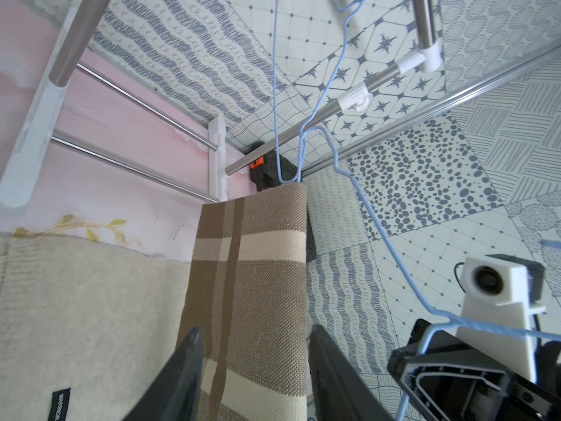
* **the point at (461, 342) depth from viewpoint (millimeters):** 217
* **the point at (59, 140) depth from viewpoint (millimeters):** 325
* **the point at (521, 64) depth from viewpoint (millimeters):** 710
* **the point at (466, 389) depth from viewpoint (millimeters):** 196
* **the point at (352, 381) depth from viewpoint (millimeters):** 69
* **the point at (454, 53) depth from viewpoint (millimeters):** 665
